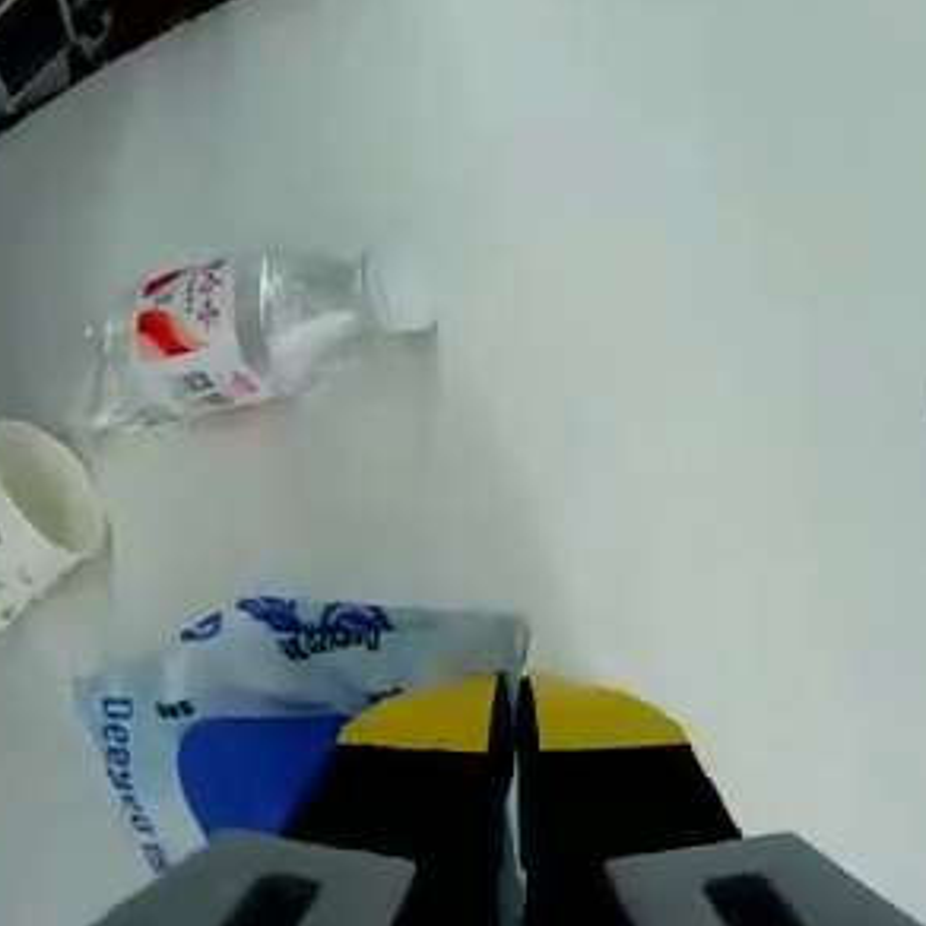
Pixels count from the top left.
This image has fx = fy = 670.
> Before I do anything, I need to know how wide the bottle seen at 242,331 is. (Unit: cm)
5.4 cm.
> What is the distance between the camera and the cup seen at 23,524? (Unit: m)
0.210 m.
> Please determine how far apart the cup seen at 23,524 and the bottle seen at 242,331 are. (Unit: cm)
12.2 cm.
